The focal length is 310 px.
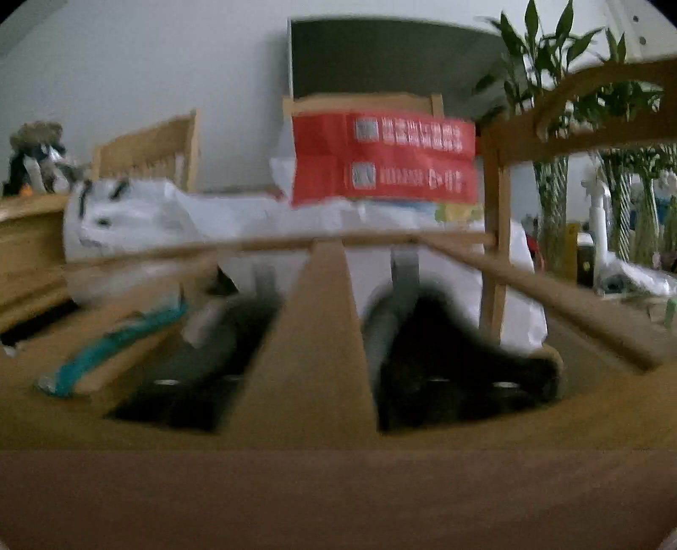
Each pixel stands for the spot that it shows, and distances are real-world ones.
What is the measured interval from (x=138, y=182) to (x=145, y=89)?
3.057 ft

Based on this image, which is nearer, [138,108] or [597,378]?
[597,378]

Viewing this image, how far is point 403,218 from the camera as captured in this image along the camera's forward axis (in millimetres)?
261

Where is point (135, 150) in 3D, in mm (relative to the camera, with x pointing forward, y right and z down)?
(698, -560, -390)

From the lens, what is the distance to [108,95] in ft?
3.244

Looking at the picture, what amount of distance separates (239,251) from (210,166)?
42.03 inches

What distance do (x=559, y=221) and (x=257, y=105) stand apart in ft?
3.525

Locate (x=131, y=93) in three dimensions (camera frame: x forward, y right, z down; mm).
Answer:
(998, -918, -884)

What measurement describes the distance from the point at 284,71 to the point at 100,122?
2.991 ft

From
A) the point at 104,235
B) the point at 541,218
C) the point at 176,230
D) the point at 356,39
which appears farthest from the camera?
the point at 356,39

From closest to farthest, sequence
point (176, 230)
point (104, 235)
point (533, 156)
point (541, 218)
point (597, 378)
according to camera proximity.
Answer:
point (533, 156) < point (176, 230) < point (597, 378) < point (104, 235) < point (541, 218)

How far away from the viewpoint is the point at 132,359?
0.422 m

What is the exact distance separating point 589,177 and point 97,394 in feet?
3.292

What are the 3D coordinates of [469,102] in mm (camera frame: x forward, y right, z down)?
(924, 490, -677)

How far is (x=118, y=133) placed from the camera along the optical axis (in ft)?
3.411

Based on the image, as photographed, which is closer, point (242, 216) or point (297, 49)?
point (242, 216)

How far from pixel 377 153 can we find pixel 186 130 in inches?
20.58

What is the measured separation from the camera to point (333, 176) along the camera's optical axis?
0.477 metres

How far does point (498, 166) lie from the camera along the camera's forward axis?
0.654ft

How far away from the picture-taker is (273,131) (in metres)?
1.054

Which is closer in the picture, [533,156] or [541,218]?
[533,156]

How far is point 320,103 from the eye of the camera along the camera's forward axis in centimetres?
66.9

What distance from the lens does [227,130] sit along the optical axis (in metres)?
1.056
